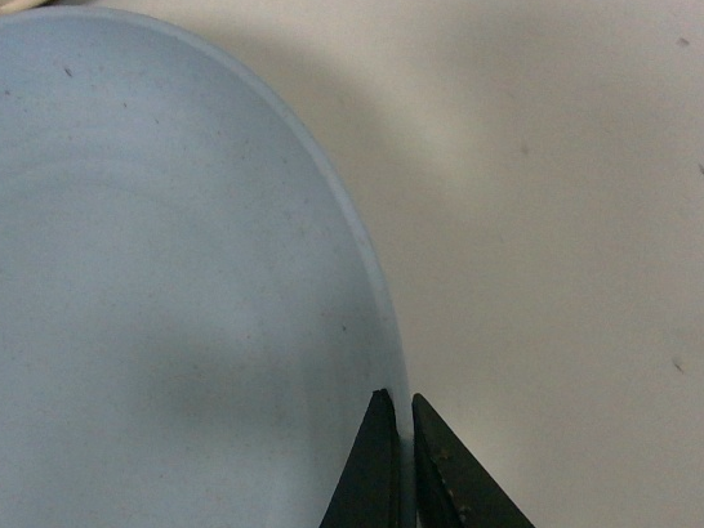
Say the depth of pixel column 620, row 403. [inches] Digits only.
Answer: 6.2
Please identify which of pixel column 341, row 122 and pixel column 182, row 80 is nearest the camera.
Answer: pixel column 182, row 80
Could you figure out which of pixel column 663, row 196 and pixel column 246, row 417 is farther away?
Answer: pixel column 663, row 196
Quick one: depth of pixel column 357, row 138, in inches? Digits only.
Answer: 6.9
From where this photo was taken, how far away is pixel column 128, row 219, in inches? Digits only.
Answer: 5.6
